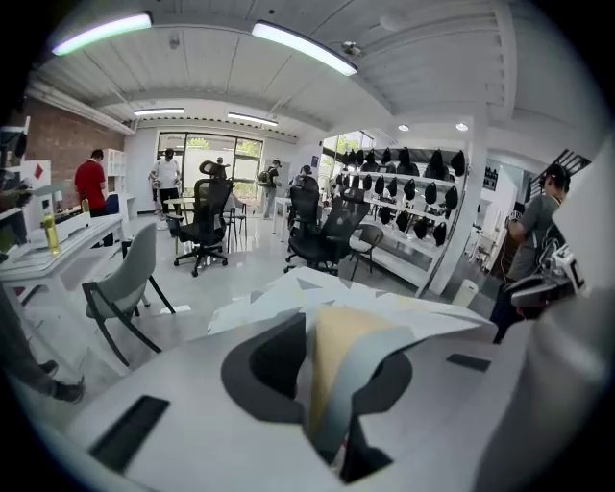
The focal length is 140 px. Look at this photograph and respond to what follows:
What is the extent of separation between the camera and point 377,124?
7.544 feet

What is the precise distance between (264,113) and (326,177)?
3436mm

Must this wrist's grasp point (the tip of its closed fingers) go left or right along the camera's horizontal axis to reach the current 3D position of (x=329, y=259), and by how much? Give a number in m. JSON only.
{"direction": "right", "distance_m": 0.171}

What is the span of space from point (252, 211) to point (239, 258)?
294.0 cm

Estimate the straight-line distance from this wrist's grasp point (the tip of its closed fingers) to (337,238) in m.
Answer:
1.14

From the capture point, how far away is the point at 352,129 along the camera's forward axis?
280.7cm

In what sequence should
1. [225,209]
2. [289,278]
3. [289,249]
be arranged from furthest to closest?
[289,249] → [225,209] → [289,278]

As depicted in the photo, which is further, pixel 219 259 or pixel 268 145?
pixel 268 145

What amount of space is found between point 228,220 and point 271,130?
387.2cm

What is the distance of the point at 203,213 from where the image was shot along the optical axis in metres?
1.22

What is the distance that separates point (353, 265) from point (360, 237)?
0.45m

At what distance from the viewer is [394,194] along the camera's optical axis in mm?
1712

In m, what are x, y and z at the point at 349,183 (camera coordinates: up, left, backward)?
(1.050, -0.679, -2.342)

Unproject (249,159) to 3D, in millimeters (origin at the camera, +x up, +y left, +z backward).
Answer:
(2805, 2014, -4238)

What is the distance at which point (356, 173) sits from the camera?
2188 mm

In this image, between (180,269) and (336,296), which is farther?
(180,269)

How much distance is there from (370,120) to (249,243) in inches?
132.60

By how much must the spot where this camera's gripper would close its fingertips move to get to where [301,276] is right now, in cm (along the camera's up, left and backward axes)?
(-7.6, 4.2, -46.0)

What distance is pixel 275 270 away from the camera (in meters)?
1.71

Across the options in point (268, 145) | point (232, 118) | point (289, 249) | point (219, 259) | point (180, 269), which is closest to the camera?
point (180, 269)

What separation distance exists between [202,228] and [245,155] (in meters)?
4.11

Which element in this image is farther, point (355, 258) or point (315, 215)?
point (355, 258)

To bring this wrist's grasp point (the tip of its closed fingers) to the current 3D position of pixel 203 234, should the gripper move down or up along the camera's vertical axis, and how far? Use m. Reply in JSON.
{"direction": "up", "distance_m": 0.145}

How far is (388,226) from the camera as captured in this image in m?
1.90

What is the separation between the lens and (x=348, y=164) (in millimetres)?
2310

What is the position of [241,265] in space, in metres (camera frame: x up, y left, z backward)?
(-0.269, 0.840, -1.681)

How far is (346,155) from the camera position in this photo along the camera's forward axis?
2.27m
